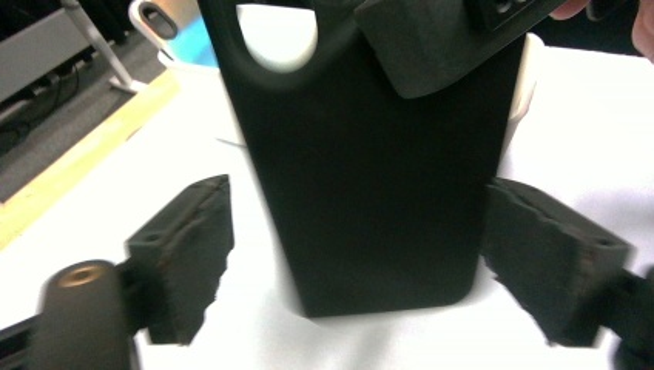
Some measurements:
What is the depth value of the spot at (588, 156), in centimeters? Roughly 26.6 centimeters from the viewpoint.
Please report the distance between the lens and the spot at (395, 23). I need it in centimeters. Looks like 6.4 centimeters.
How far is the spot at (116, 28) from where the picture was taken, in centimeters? Looks like 191.0 centimeters.
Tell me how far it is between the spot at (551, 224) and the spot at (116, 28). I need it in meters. 2.411 meters
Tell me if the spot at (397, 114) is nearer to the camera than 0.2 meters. yes
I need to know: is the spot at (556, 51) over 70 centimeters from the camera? no
